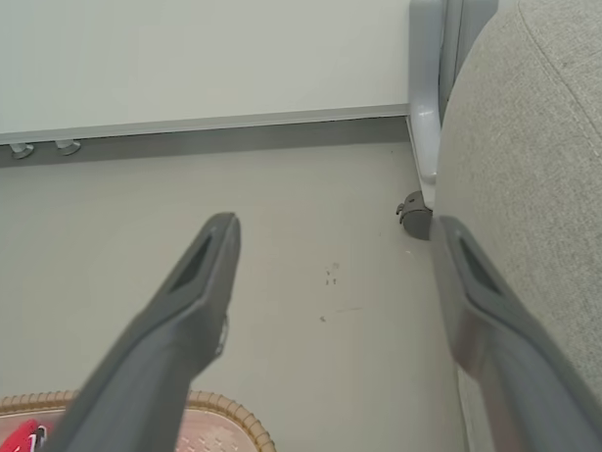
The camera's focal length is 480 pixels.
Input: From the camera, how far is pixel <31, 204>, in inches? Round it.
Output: 30 inches.
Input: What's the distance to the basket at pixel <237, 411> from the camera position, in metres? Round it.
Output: 0.33 metres.
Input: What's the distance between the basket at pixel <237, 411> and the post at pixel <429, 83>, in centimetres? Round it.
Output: 49 centimetres.
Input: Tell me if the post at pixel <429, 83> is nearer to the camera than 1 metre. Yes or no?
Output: Yes.
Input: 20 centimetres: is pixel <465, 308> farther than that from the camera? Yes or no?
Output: No.
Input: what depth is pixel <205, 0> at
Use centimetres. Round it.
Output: 59 centimetres.
